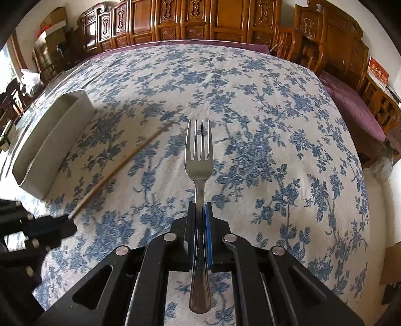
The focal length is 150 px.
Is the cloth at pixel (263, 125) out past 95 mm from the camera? yes
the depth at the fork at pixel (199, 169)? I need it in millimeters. 141 mm
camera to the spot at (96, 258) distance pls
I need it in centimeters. 11.4 cm
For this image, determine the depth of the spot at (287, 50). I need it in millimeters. 457 mm
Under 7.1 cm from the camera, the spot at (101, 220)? no
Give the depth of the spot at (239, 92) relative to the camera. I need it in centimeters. 25.0 cm
